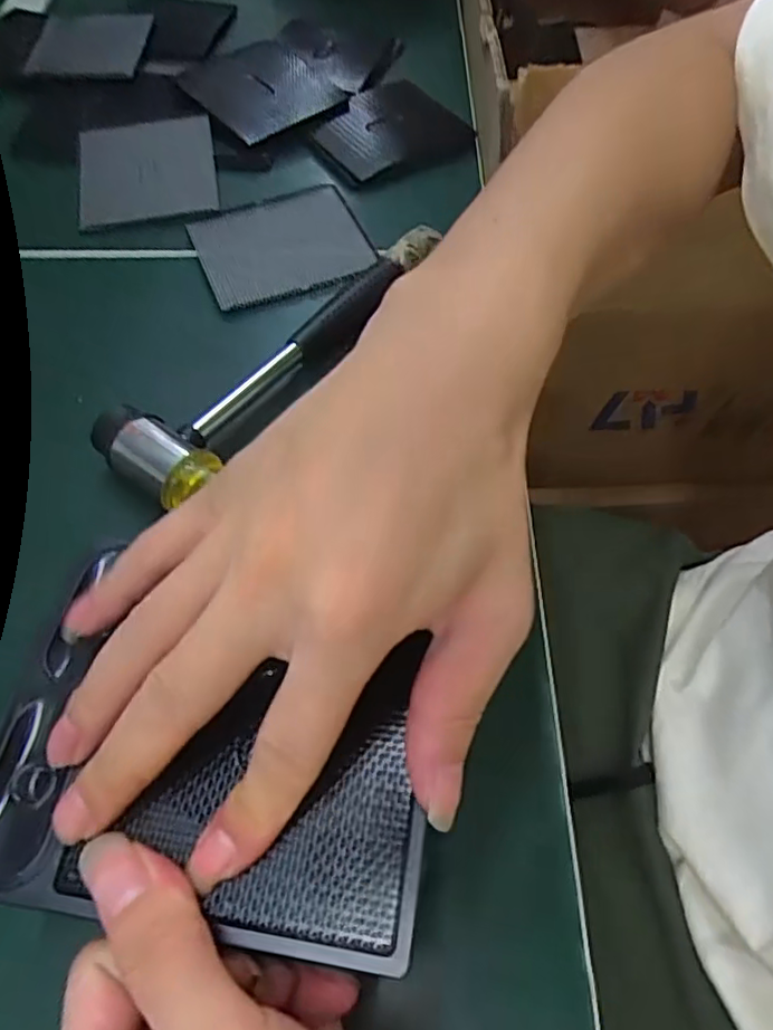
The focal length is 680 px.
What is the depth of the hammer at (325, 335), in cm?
38.7
